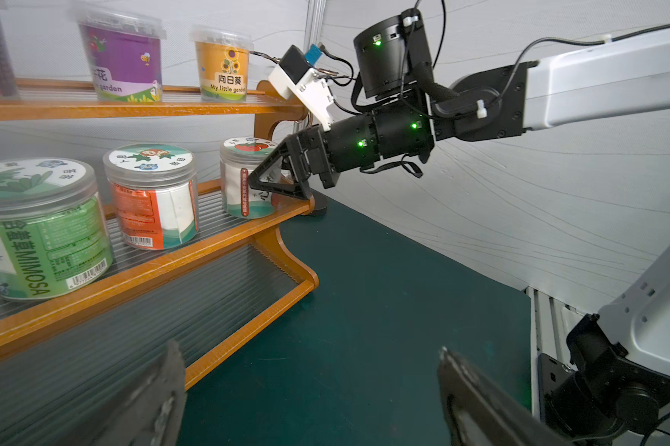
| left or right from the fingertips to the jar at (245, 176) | left |
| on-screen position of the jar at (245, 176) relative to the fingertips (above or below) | above |
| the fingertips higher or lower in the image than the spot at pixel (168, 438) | higher |
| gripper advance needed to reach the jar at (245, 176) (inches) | 10.1 |
